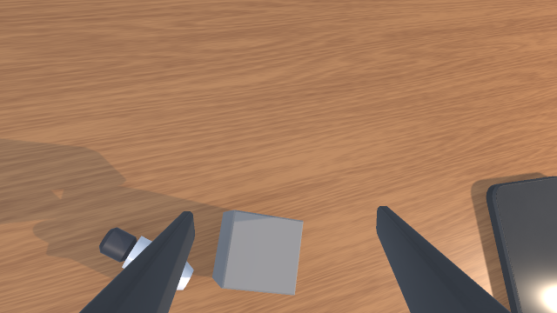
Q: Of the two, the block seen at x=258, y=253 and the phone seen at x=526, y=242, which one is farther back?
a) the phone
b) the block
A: a) the phone
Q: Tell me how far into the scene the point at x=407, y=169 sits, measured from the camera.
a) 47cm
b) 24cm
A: b) 24cm
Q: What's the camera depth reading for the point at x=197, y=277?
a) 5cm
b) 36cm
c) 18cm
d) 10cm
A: c) 18cm
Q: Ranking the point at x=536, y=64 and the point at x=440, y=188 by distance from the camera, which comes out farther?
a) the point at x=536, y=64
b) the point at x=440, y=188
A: a) the point at x=536, y=64
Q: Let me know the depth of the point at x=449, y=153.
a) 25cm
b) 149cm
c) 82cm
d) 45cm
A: a) 25cm
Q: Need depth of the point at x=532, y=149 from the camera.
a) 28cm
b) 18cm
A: a) 28cm
